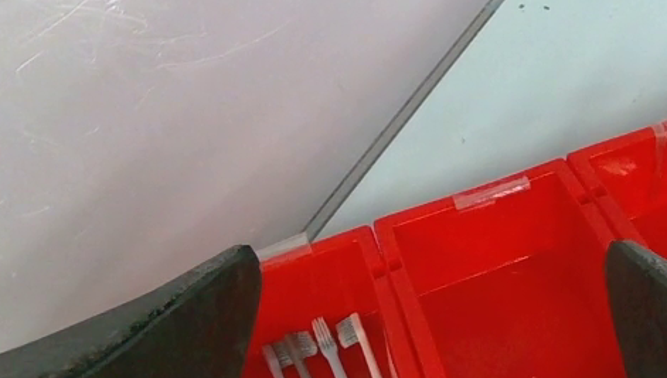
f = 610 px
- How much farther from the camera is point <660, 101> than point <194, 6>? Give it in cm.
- 8.2 centimeters.
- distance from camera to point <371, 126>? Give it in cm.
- 56.0 centimeters.
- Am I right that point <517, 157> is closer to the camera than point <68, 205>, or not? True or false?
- False.
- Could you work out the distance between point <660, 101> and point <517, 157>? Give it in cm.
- 13.0 centimeters.
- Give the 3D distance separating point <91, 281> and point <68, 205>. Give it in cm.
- 5.3 centimeters.
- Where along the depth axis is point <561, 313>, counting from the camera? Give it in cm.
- 36.0 centimeters.
